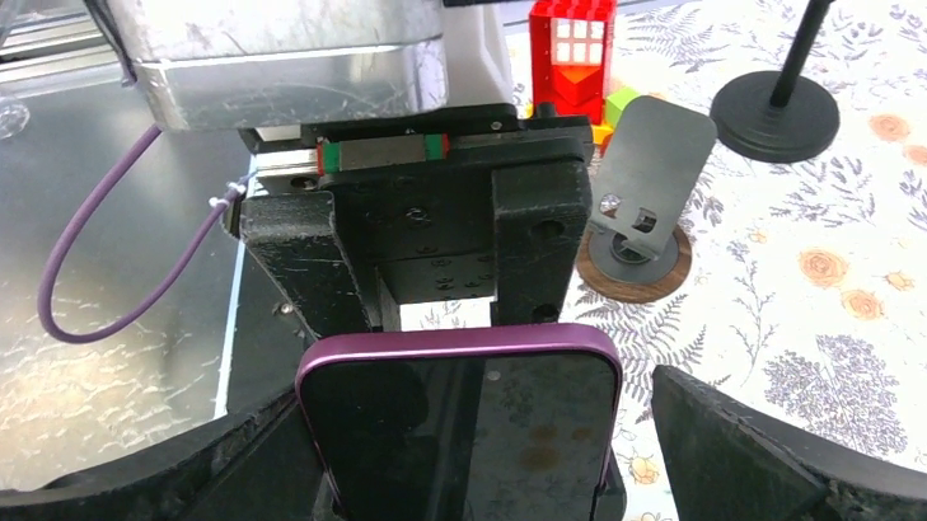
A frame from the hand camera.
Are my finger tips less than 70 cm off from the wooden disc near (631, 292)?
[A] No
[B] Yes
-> B
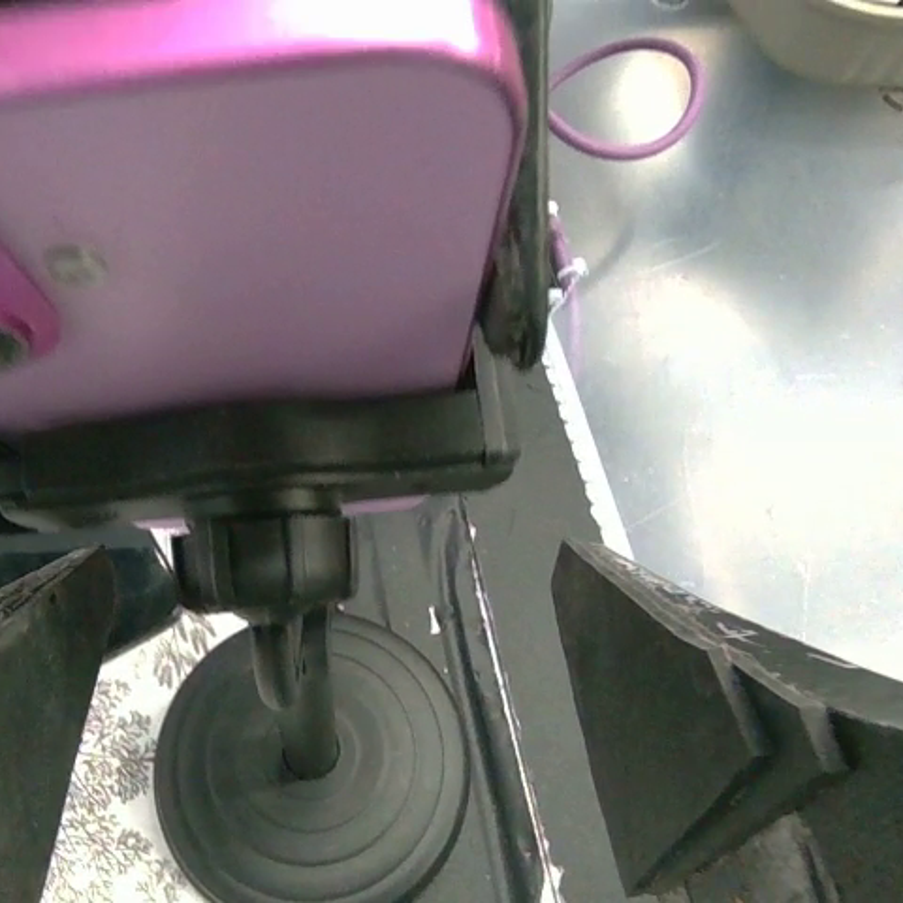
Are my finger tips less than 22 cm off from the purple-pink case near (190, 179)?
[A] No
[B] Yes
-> B
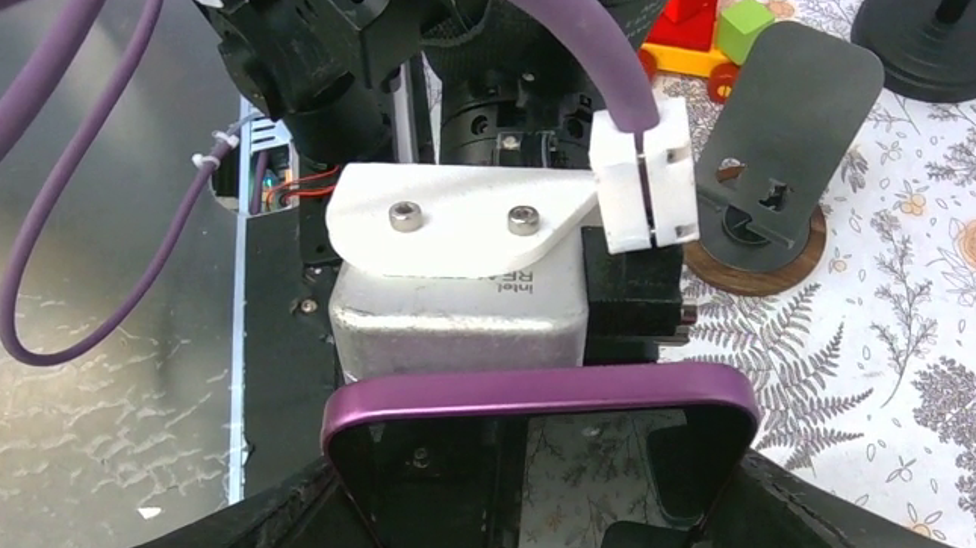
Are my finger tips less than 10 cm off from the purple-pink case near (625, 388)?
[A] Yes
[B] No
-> A
